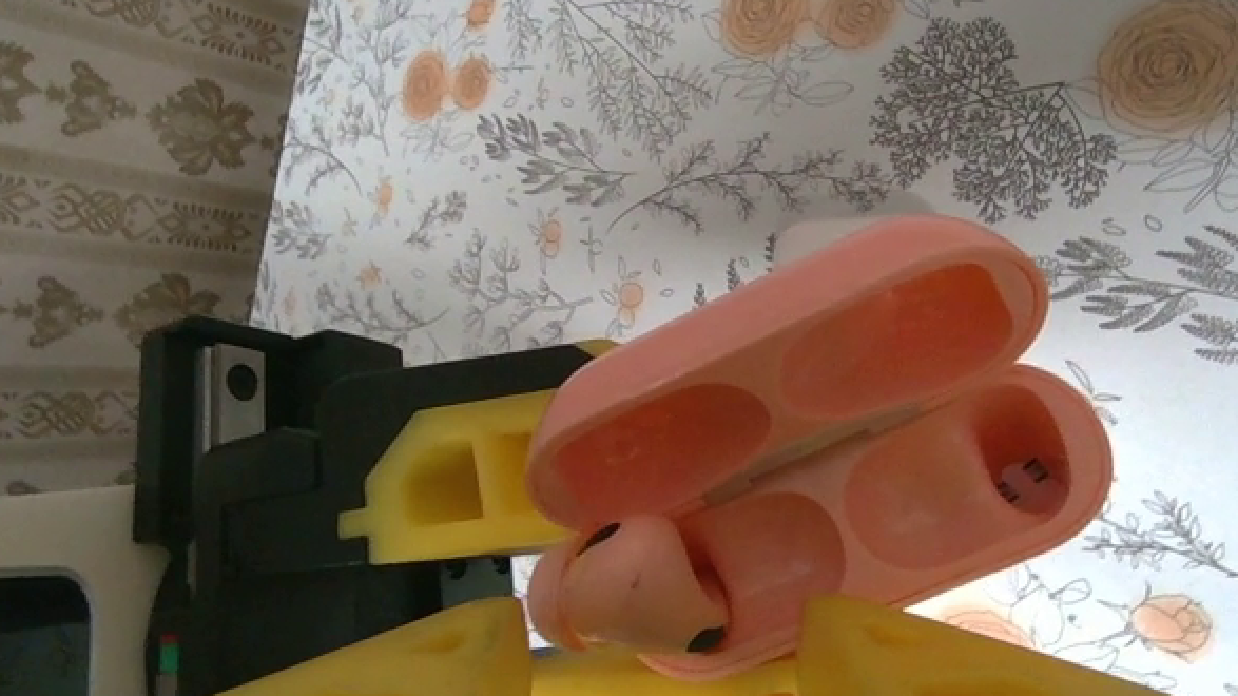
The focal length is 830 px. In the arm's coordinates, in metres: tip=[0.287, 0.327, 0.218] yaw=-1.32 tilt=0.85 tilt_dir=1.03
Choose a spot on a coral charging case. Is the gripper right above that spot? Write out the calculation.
Coral charging case: at (842, 429)
Where the gripper would land: (664, 631)
Gap right in the picture ≈ 0.017 m
Gap up in the picture ≈ 0.022 m
Picture right, in the arm's axes = (cos(yaw), sin(yaw)) = (cos(-1.32), sin(-1.32)) = (0.248, -0.969)
Picture up, in the arm's axes = (-sin(yaw), cos(yaw)) = (0.969, 0.248)
Move = gap right × picture right + gap up × picture up = 0.017 × (0.248, -0.969) + 0.022 × (0.969, 0.248) = (0.026, -0.011) m
Goal = tip + move = (0.287, 0.327) + (0.026, -0.011) = (0.313, 0.316) m
Distance to move = √(0.026² + (-0.011)²) = 0.028 m
Lined up (within 0.02 m)? 0.028 ≥ 0.02, so no
